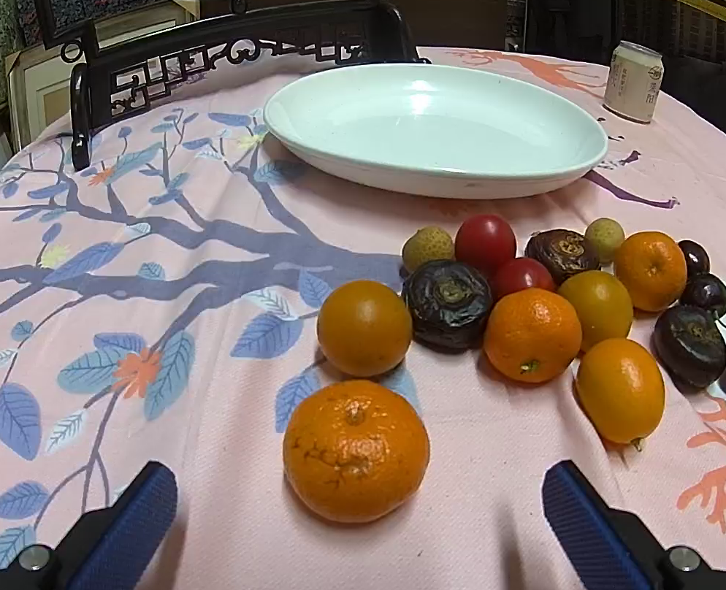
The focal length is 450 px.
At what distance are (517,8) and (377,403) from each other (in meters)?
1.251

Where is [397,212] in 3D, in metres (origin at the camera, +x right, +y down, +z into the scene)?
(0.020, -0.049, 0.260)

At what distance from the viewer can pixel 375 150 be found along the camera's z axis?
1.024ft

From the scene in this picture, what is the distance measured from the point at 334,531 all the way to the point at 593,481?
9.4 cm

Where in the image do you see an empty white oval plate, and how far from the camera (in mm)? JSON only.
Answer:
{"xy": [435, 128], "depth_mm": 348}

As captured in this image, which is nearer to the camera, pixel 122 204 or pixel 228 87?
pixel 122 204

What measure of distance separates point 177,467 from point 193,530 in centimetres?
2.5

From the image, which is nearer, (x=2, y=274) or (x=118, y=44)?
(x=2, y=274)

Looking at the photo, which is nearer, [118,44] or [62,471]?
[62,471]

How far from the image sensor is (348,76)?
0.388 meters

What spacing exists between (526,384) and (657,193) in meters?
0.247

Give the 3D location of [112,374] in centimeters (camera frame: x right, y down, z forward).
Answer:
(-11.1, 3.3, 17.5)

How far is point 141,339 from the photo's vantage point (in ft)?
0.622

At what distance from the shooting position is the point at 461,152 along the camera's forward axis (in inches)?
12.34

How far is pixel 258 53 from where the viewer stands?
43.9 cm

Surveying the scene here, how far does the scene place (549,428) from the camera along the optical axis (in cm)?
15.6

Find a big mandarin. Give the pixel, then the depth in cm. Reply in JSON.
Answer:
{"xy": [356, 450], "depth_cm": 11.8}

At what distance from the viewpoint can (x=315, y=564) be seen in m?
0.121

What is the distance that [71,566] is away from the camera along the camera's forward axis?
0.193 feet
